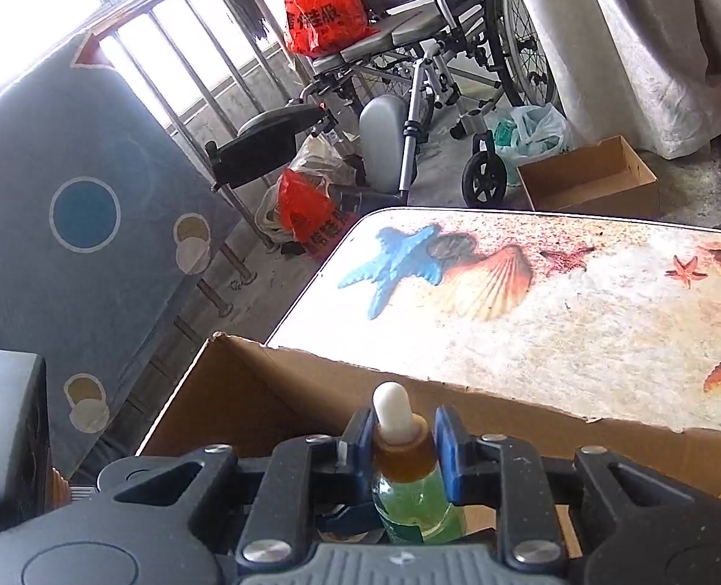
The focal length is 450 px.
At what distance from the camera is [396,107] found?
976 mm

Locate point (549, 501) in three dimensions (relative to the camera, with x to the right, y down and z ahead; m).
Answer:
(0.030, 0.034, 0.065)

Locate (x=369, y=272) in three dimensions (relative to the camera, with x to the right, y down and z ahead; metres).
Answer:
(0.009, -0.021, 0.478)

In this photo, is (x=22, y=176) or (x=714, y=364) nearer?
(x=714, y=364)

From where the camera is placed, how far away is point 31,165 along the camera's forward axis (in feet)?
3.294

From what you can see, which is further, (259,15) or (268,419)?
(259,15)

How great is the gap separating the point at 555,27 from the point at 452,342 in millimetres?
915

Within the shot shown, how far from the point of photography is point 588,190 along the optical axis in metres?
1.053

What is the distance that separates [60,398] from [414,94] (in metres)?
1.246

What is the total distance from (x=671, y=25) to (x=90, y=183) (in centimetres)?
156.2

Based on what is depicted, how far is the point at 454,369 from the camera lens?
0.346m

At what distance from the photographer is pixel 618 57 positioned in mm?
871

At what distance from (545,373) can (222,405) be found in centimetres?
23.1

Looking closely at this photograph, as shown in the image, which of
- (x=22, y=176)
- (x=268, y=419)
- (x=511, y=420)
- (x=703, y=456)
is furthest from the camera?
(x=22, y=176)

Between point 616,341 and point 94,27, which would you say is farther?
point 94,27

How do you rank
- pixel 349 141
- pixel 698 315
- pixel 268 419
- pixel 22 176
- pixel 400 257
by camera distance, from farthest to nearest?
pixel 349 141 → pixel 22 176 → pixel 400 257 → pixel 268 419 → pixel 698 315

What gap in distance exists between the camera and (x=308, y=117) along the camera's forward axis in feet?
3.523

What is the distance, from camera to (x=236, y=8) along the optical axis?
1.458 metres

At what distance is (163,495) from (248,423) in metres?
0.262

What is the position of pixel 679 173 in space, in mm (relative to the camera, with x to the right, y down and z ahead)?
(808, -318, 943)

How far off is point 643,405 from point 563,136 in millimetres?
978

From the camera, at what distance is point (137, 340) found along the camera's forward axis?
1.294 m

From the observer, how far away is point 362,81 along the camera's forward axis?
152.0 centimetres
